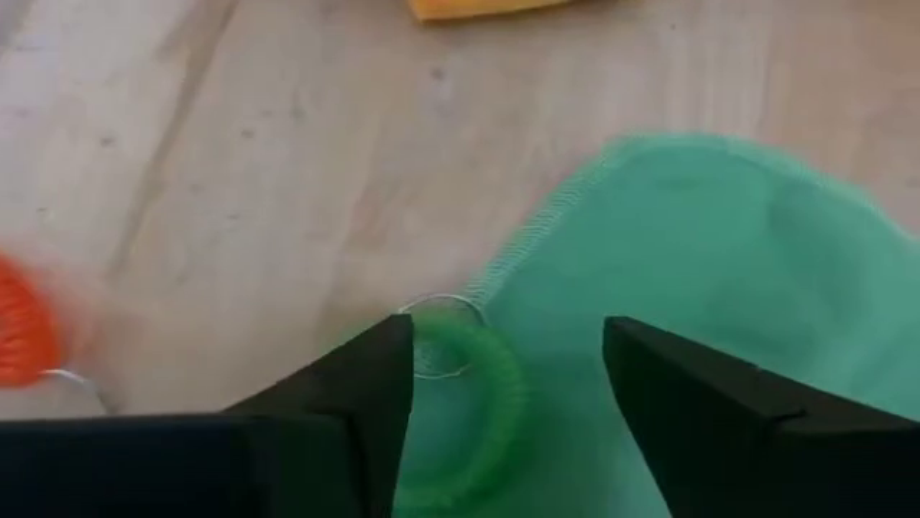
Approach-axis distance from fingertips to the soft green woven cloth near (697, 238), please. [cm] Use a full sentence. To be level with the soft green woven cloth, the gripper must still advance 2.8 cm.
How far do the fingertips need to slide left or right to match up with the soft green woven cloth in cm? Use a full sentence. The horizontal offset in the image from the tool tip to the soft green woven cloth is 5.4 cm to the right.
